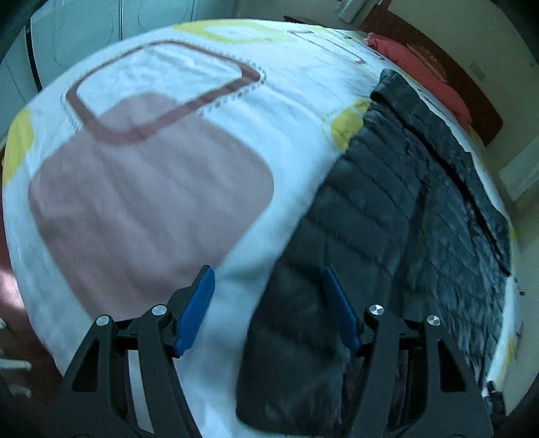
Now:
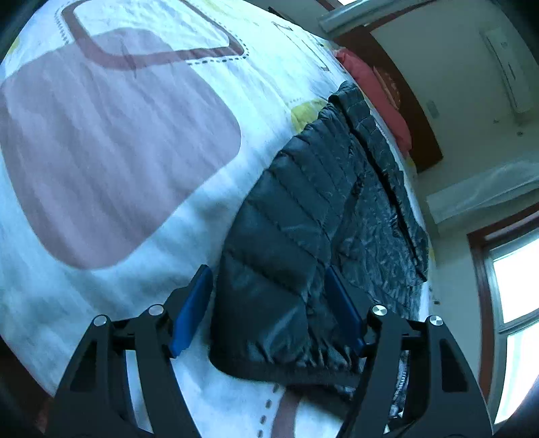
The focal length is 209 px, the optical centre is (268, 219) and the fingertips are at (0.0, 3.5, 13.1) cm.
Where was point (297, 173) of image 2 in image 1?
[344, 205]
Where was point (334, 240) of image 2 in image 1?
[397, 273]
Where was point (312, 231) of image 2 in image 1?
[364, 274]
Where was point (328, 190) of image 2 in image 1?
[387, 212]
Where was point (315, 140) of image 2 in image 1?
[364, 155]
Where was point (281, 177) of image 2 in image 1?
[323, 217]
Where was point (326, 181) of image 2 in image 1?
[382, 201]
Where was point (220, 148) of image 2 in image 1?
[249, 201]
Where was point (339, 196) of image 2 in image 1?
[401, 215]
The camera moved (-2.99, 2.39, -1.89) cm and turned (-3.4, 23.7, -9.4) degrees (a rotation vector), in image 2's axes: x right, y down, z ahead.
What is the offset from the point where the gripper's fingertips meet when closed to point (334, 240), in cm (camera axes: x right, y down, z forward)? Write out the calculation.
Match in image 1: (397, 273)
Lens distortion: too large to triangulate
Depth by eye ≈ 19.5 cm
Right of the camera ≈ 6.4 cm
Down from the camera ≈ 2.0 cm
Offset = (right, down, depth) − fingertips = (6.4, 2.0, 19.5) − (0.0, 3.5, 13.1) = (6.4, -1.5, 6.4) cm
Between the fingers? no
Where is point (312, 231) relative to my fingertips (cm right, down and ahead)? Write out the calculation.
Match in image 1: (364, 274)
Lens distortion: too large to triangulate
Depth by eye ≈ 16.4 cm
Right of the camera = (x − centre x) × depth ÷ focal length = (312 − 268) × 16.4 ÷ 209 = 3.5 cm
Down from the camera = (y − centre y) × depth ÷ focal length = (231 − 219) × 16.4 ÷ 209 = 0.9 cm
Offset = (right, down, depth) − fingertips = (3.5, 0.9, 16.4) − (0.0, 3.5, 13.1) = (3.5, -2.6, 3.3) cm
Between the fingers? no
